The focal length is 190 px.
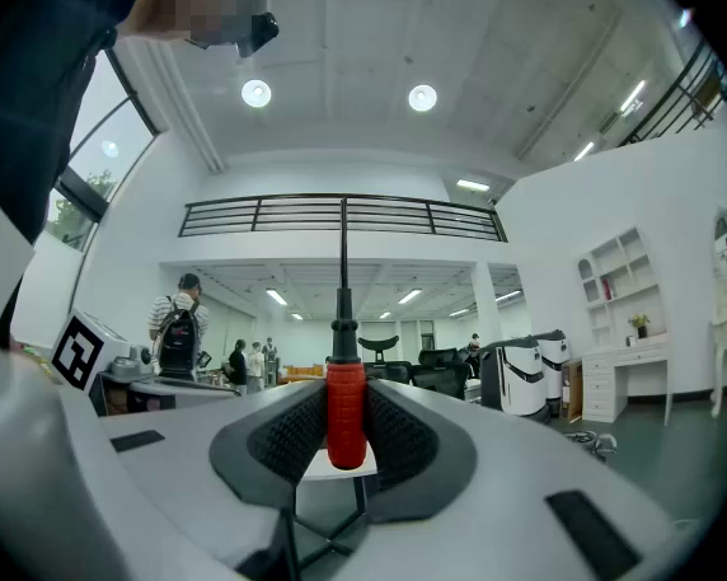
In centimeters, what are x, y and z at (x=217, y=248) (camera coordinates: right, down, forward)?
(-217.9, -62.1, 238.2)

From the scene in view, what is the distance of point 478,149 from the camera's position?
153.02 inches

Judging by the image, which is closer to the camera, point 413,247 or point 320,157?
point 413,247

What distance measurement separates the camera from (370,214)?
3.049 m

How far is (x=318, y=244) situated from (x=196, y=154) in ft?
11.228

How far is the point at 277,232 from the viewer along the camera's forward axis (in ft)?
8.467

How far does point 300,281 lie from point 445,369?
326.4 cm

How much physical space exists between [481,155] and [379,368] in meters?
5.482

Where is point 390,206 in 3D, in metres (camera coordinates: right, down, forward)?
(0.490, -1.455, 3.159)

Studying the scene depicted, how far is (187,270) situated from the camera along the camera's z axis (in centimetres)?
283.0

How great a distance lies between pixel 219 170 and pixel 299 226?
258.2 cm

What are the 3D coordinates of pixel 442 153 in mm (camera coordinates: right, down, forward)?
(1879, -3119, 3680)

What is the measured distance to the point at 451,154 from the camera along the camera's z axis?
371.1 cm

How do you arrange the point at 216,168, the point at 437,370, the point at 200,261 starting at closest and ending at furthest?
the point at 437,370
the point at 200,261
the point at 216,168

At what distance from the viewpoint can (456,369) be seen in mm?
1516

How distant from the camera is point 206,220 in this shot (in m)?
2.671

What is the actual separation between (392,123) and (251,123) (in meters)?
3.231

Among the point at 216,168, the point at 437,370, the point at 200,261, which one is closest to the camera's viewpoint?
the point at 437,370

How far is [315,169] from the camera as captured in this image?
3396 millimetres

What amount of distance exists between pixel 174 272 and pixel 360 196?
364.0 centimetres

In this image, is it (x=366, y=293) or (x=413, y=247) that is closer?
(x=413, y=247)

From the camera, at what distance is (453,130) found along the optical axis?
3638mm
